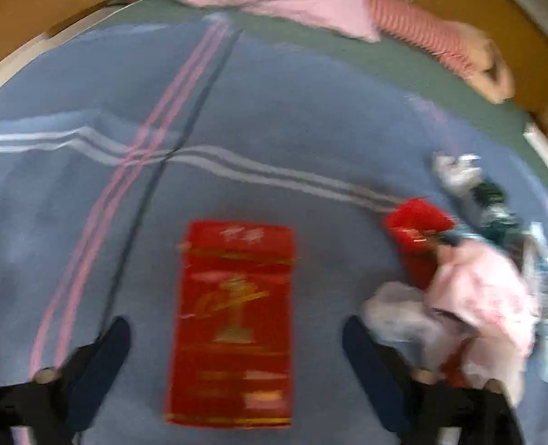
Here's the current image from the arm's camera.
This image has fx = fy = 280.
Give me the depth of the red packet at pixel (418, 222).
17 centimetres

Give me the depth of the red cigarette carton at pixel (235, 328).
12 centimetres

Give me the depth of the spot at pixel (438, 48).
64 centimetres

